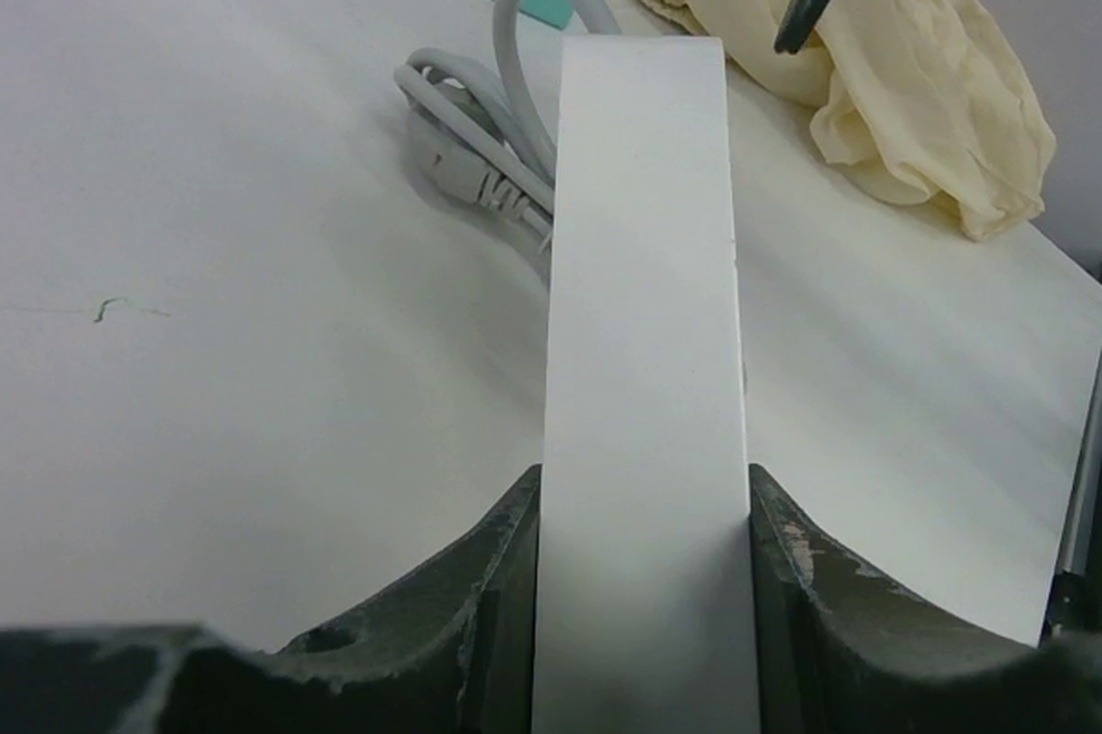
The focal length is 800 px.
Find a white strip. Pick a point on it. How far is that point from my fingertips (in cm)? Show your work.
Where the fingertips would meet: at (649, 482), depth ~ 14.9 cm
White strip: at (644, 631), depth ~ 10.7 cm
Forward = object depth - fingertip depth = 10.7 - 14.9 = -4.2 cm
Right of the fingertips ~ 0.0 cm
Down from the fingertips ~ 1.5 cm
Straight-line distance = sqrt(forward**2 + right**2 + down**2) = sqrt((-4.2)**2 + 0.0**2 + 1.5**2) = 4.5 cm
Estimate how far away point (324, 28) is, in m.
0.330
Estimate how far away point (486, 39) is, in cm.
38.0
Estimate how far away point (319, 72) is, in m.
0.313
